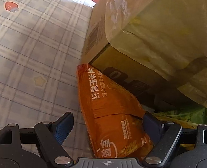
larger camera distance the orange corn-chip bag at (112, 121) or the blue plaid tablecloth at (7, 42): blue plaid tablecloth
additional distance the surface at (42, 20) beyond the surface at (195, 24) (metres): 0.101
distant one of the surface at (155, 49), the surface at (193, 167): surface at (155, 49)
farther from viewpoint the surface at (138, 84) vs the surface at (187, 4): surface at (138, 84)
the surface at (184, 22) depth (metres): 0.117
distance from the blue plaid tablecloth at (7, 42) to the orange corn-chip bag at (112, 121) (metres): 0.163
